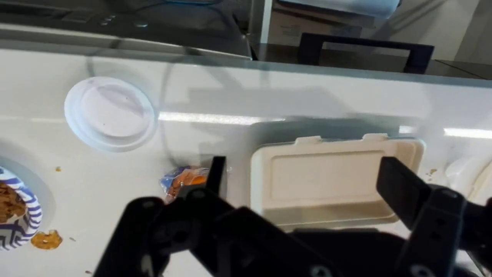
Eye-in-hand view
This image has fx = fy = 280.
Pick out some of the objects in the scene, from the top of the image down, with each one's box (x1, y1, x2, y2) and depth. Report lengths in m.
- cardboard box: [268, 11, 362, 50], 0.630 m
- white plastic lid: [65, 77, 157, 152], 0.327 m
- white plastic lid: [251, 134, 424, 227], 0.399 m
- orange snack packet: [160, 166, 209, 204], 0.351 m
- blue patterned paper bowl: [0, 167, 42, 250], 0.369 m
- brown food piece: [0, 182, 26, 224], 0.370 m
- brown food piece: [31, 230, 63, 250], 0.415 m

